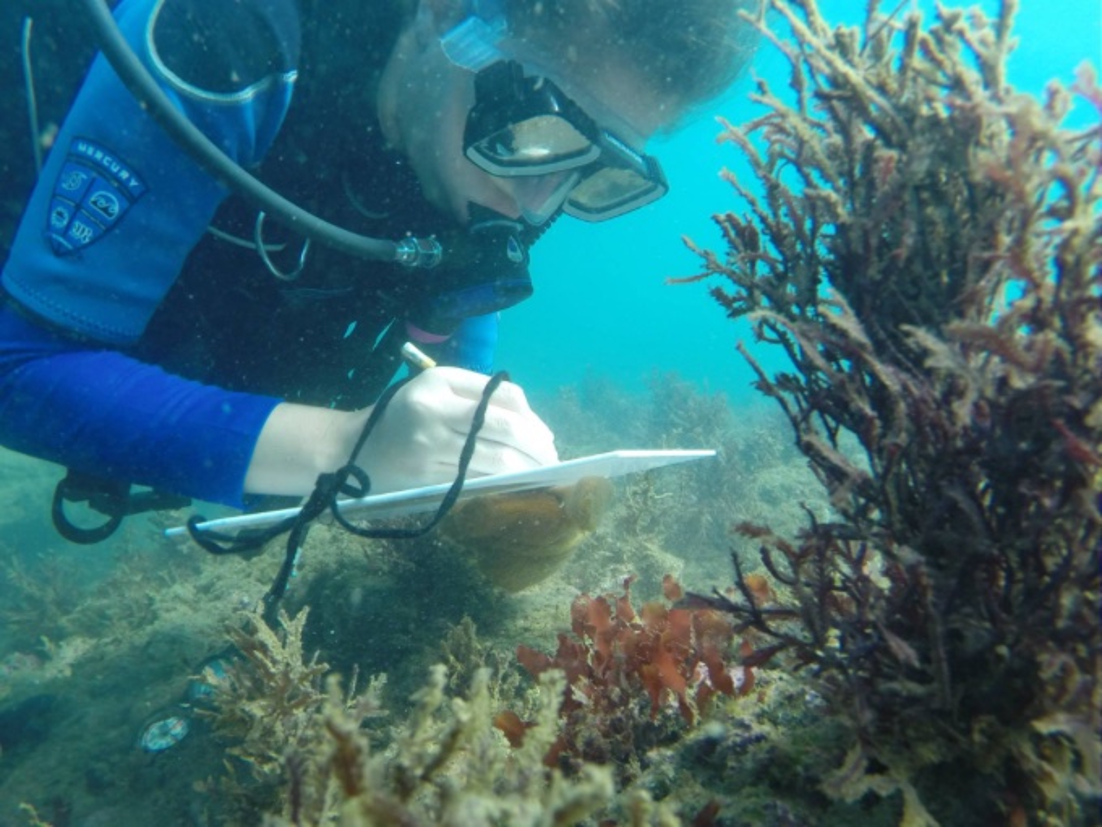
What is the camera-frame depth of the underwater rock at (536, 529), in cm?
52.2
